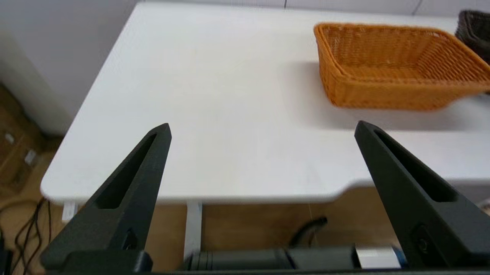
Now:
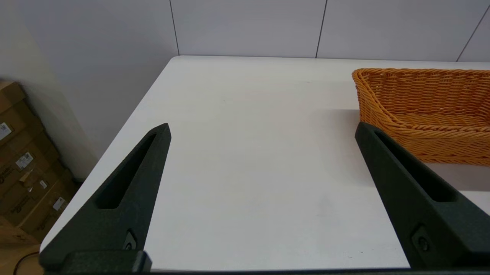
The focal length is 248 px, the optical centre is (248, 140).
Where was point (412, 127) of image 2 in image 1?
[359, 79]
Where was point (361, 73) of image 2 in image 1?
[322, 28]
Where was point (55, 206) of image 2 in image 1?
[26, 159]
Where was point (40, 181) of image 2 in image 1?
[6, 136]
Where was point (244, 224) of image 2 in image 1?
[216, 162]
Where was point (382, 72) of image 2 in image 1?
[340, 27]
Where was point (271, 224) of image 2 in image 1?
[238, 161]
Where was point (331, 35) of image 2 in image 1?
out of view
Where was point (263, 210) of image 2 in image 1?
[232, 150]
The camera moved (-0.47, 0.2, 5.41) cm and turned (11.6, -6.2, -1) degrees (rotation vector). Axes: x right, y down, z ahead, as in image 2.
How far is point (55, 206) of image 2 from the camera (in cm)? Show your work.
Same point in image 1: (26, 159)
Lens distortion: small
Without the rotation = (26, 159) rotated by (-11.6, 6.2, 1) degrees = (63, 204)
Disparity in x = 63 - 55 = 8 px, too small to triangulate
Estimated depth ≈ 96.4 cm
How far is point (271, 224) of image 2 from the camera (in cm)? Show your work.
Same point in image 1: (238, 161)
Lens distortion: small
Without the rotation = (238, 161) rotated by (-11.6, 6.2, 1) degrees = (264, 213)
Disparity in y = 213 - 224 = -11 px
Pixels from centre = 213 - 140 = 73 px
Depth = (focal length * move down - pixels from centre * move ahead) / disparity = (248 * 0.2 - 73 * 5.41) / (-11) = (49.6 - 394.93) / (-11) = -345.33 / (-11) = 31.4 cm
